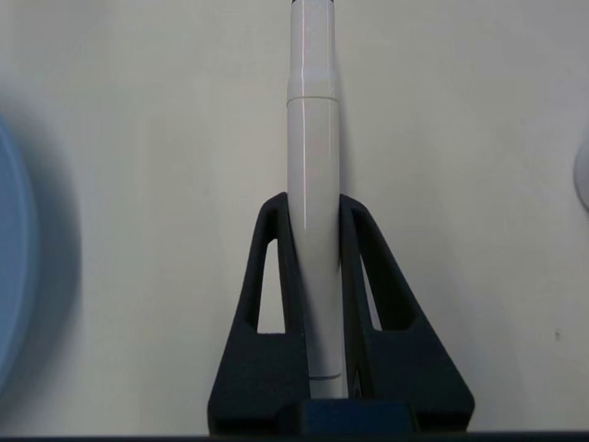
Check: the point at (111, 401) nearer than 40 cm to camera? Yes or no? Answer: Yes
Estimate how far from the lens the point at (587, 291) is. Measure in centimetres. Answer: 14.7 cm
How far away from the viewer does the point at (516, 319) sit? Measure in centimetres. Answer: 14.9 cm
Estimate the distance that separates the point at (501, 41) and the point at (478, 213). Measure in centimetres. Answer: 7.4 cm
